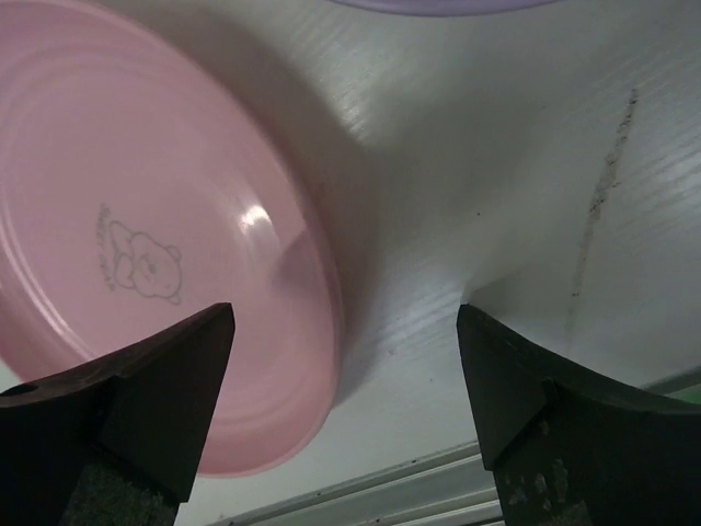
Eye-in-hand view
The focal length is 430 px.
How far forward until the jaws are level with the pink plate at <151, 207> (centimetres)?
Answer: 4.3 centimetres
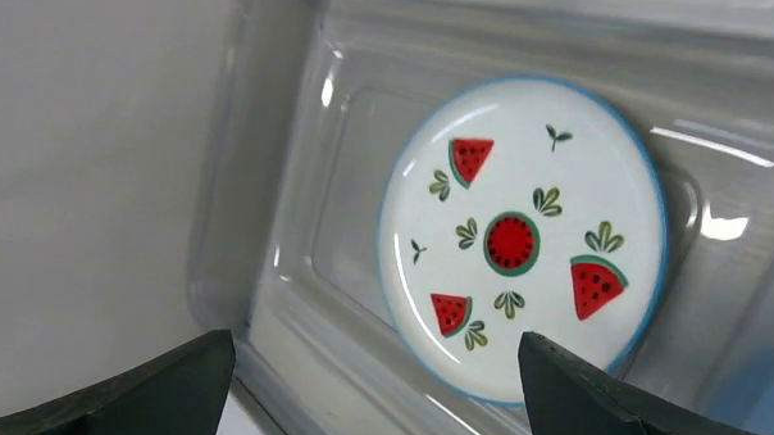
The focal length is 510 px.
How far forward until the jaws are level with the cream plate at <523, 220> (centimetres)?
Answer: 15.0 centimetres
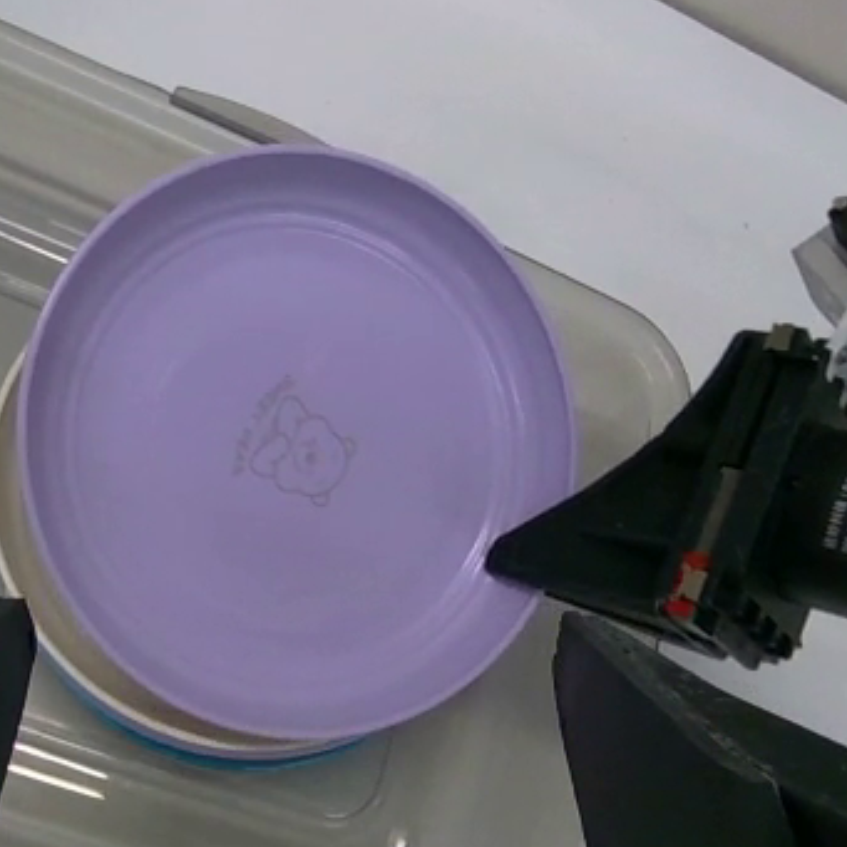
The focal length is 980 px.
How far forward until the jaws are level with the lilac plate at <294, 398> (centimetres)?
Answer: 16.9 centimetres
